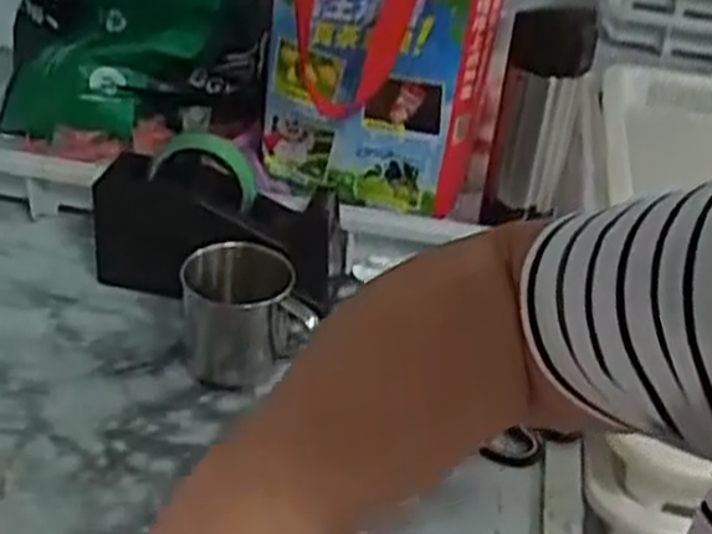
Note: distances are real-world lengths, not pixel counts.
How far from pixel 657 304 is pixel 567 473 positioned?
0.351 metres

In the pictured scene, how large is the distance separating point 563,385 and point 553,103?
17.65 inches

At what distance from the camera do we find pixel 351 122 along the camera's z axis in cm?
80.5

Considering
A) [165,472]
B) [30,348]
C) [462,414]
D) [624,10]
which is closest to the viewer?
[462,414]

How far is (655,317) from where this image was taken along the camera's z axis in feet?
1.037

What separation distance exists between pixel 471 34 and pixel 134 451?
0.399 meters

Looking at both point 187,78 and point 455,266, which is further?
point 187,78

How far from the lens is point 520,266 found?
35.4 cm

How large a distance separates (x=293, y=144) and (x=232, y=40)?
10.5 centimetres

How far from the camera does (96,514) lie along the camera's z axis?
584mm

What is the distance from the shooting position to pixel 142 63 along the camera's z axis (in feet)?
2.690

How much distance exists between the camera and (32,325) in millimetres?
746

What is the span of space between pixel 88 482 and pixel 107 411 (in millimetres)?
70

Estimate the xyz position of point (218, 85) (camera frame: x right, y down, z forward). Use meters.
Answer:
(-0.130, -0.171, 0.885)

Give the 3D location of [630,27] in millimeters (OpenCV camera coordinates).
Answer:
(396, -345, 1374)

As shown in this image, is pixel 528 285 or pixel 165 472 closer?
pixel 528 285

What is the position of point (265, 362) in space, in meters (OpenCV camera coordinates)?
(-0.066, 0.069, 0.685)

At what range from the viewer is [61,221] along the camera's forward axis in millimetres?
869

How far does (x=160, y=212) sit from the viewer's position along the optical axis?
0.775m

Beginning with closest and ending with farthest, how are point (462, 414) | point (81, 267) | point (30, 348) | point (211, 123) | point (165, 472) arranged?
point (462, 414) → point (165, 472) → point (30, 348) → point (81, 267) → point (211, 123)

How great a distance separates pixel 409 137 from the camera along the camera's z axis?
79.0 cm

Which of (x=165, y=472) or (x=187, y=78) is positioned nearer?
(x=165, y=472)

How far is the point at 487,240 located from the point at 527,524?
0.296 metres
